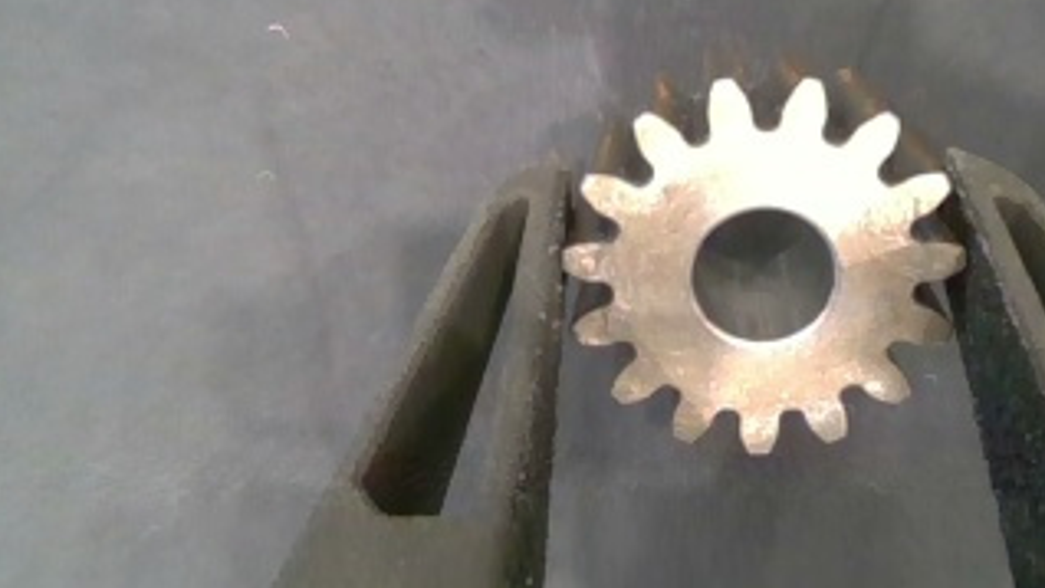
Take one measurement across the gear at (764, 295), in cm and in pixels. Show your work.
Real size ≈ 3.6 cm
Edge pixels: (764, 133), (764, 451)
Apparent size = 451 - 133 = 318 px
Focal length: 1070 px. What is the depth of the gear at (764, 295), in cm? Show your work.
Depth = focal length × real size / apparent size = 1070 × 3.6 / 318 = 12.1 cm
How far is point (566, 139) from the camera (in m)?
0.15
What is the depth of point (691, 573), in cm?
17.4
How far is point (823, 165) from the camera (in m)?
0.11
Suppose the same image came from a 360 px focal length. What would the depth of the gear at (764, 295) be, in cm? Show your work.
Depth = focal length × real size / apparent size = 360 × 3.6 / 318 = 4.1 cm
